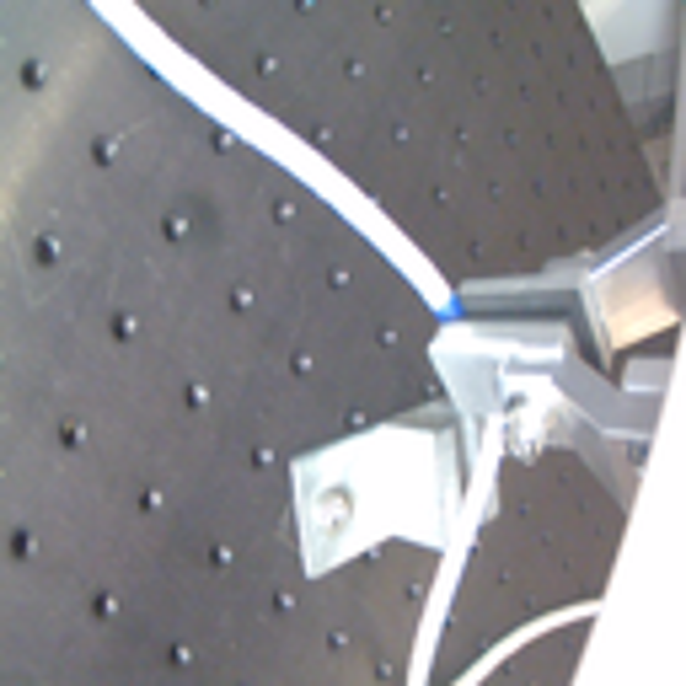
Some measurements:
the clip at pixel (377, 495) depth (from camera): 0.18 m.
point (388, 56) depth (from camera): 0.19 m.
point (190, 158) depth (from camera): 0.15 m.
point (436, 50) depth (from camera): 0.21 m.
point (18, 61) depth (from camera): 0.12 m.
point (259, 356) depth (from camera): 0.16 m.
